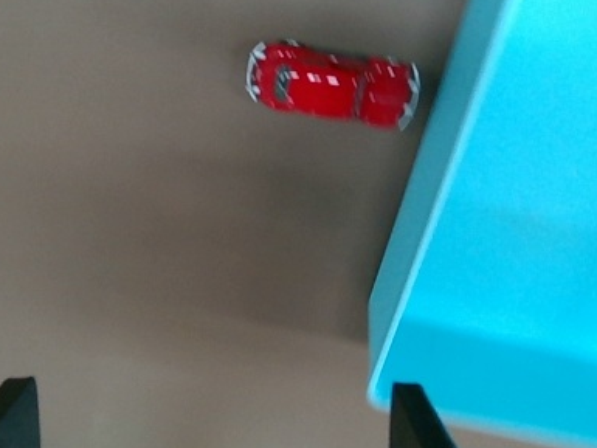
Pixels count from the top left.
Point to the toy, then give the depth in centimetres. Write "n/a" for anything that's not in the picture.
(334,84), 39.0 cm
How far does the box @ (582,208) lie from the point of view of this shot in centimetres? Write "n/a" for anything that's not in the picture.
46.7
